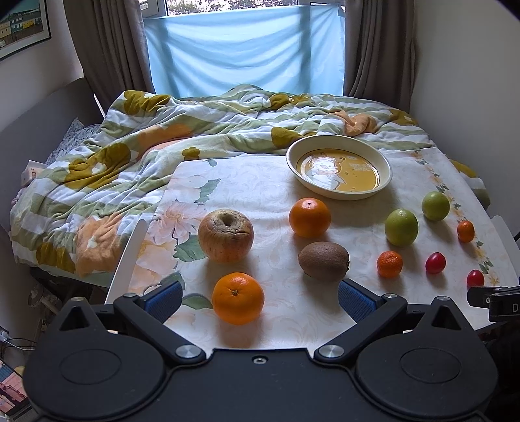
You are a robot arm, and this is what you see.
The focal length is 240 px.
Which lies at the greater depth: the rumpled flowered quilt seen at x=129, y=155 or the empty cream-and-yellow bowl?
the rumpled flowered quilt
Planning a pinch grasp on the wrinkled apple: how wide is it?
7cm
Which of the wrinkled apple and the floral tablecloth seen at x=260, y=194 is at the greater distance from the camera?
the floral tablecloth
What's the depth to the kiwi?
27cm
